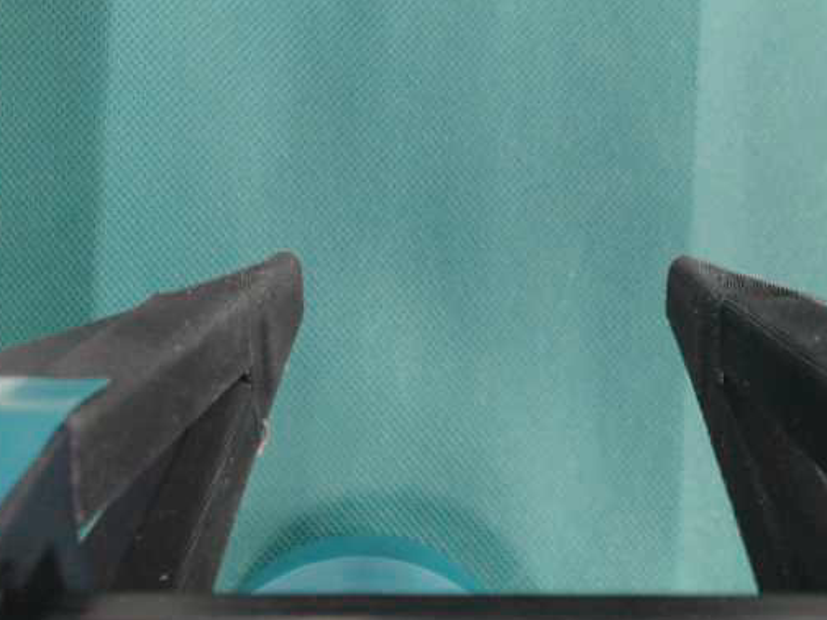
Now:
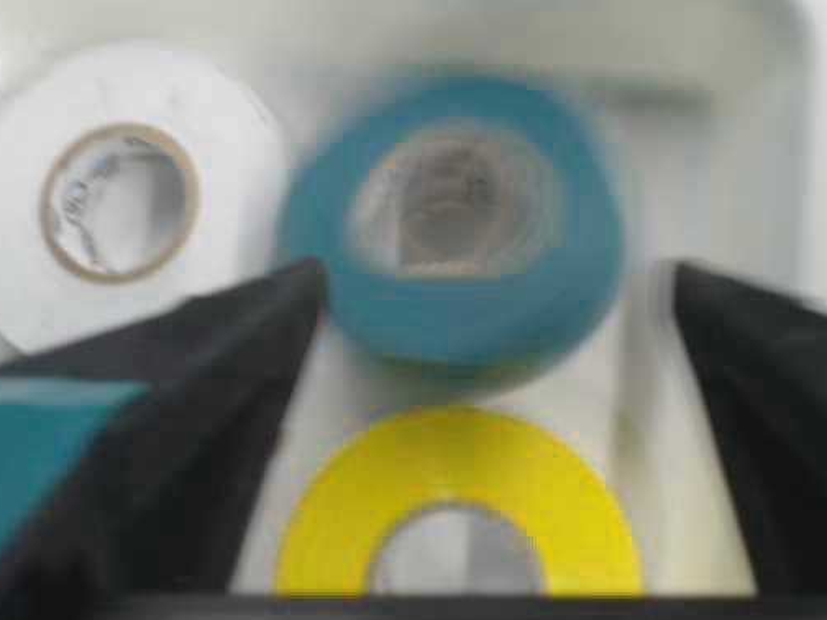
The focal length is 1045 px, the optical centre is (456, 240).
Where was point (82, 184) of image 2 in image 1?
out of view
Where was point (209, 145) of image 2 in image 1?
out of view
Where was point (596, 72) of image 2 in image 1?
out of view
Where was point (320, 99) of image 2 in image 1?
out of view
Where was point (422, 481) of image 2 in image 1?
out of view
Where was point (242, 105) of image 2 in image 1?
out of view
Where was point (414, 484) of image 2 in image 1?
out of view
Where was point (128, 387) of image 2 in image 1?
on the gripper
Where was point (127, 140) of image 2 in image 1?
out of view
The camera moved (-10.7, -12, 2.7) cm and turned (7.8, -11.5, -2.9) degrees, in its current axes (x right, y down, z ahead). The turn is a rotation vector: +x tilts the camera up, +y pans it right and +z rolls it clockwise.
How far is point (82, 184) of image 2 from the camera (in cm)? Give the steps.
Match in image 1: out of view, so can't triangulate
Estimated depth ≈ 22.3 cm
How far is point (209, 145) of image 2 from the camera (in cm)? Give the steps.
Match in image 1: out of view, so can't triangulate
Estimated depth ≈ 22.1 cm
